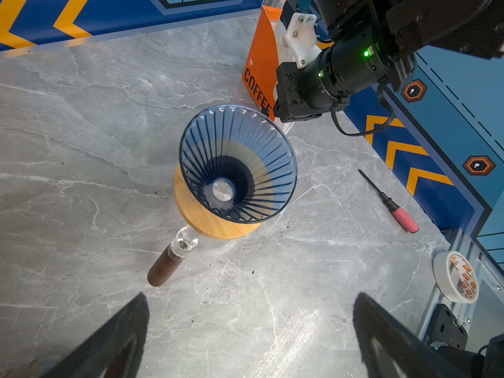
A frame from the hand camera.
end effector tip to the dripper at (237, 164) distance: 0.143 m.
